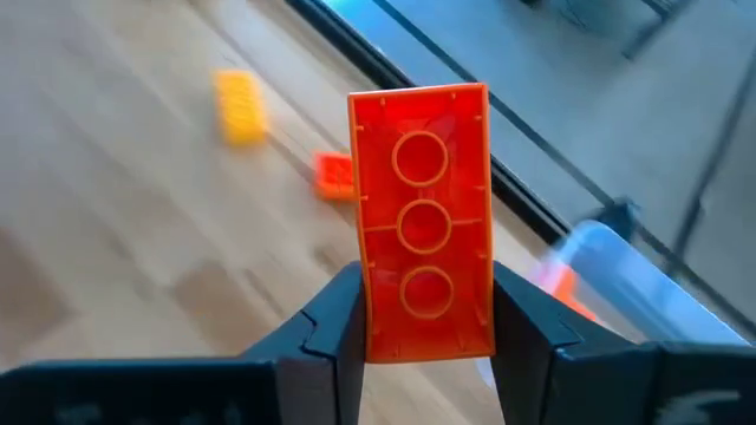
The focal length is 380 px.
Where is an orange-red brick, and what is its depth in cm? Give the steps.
Pixel: (421, 213)
Edge pixels: (417, 88), (425, 360)
Size in pixels = √((425 - 417)² + (360 - 88)²) = 272 px
Actual size ≈ 6.5 cm
Distance = focal length · actual size / size in pixels = 380 · 6.5 / 272 = 9.1 cm
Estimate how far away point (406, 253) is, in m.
0.09
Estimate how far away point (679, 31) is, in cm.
248.4
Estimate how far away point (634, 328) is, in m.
0.36
